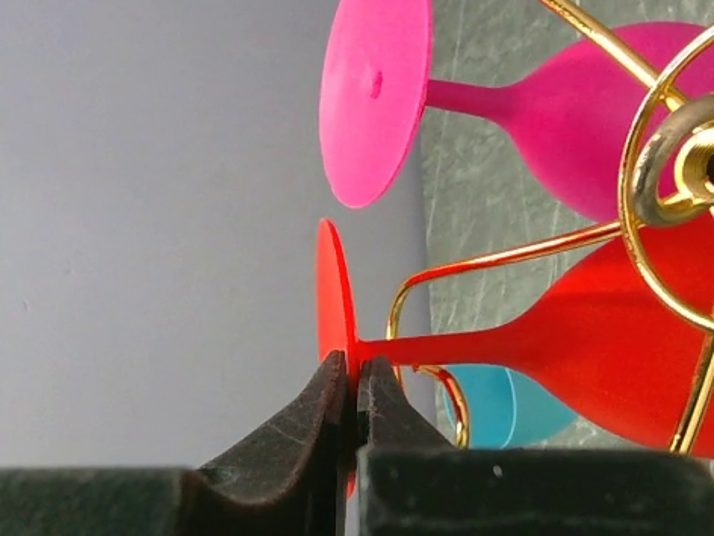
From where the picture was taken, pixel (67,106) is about 633 millimeters away.
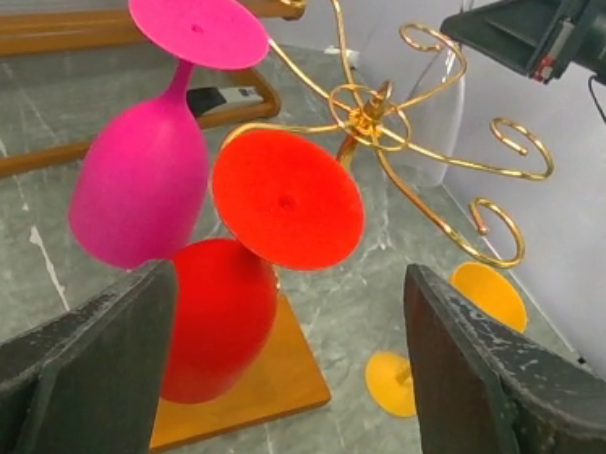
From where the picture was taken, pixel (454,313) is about 119 millimeters away.
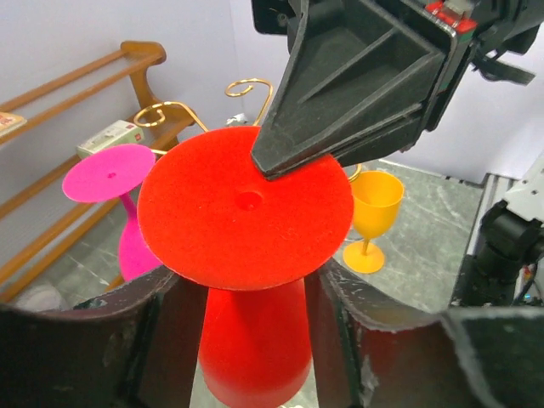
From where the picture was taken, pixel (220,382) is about 177 millimeters away.
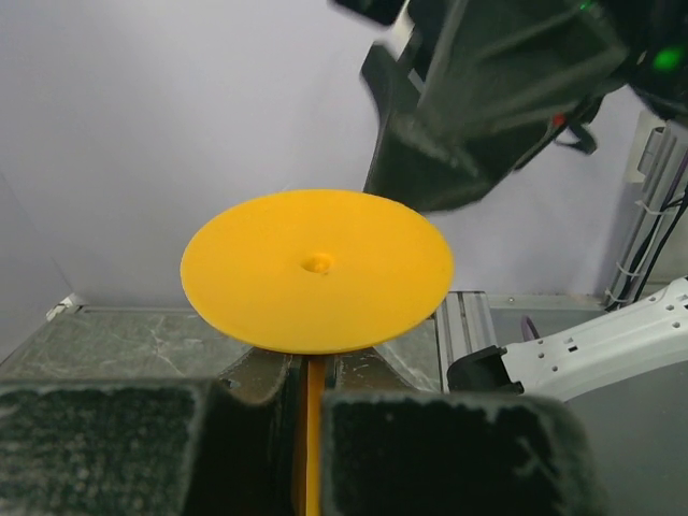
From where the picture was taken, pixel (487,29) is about 142 millimeters away.
